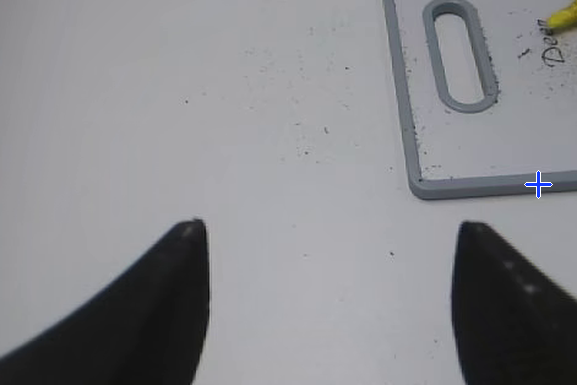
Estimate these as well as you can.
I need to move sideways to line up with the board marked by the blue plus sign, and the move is 0.127 m right.
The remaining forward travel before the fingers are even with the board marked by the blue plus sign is 0.221 m.
